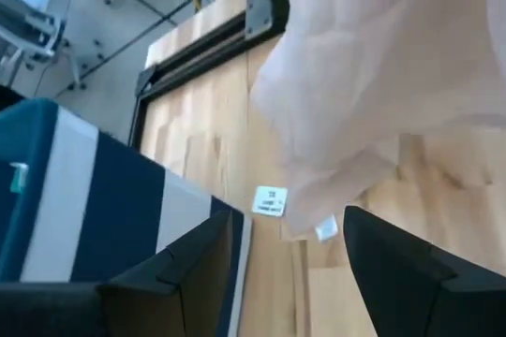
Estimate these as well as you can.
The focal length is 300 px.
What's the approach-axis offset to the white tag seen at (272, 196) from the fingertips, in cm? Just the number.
25
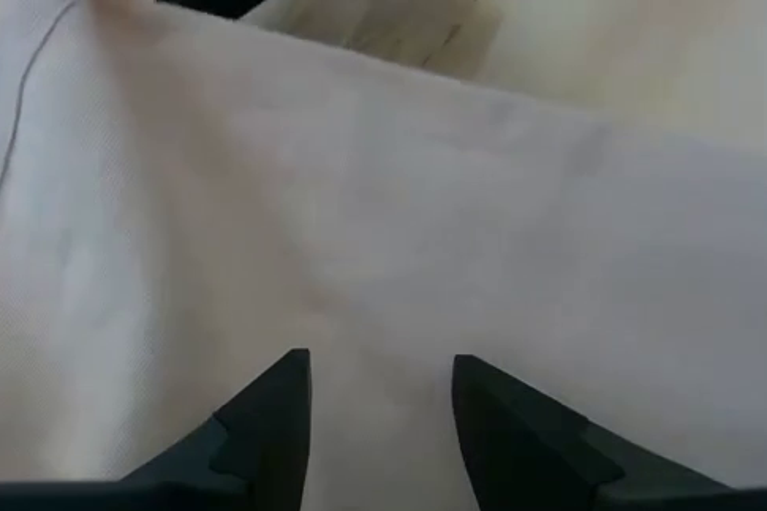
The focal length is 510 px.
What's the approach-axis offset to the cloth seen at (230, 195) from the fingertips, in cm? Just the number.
4
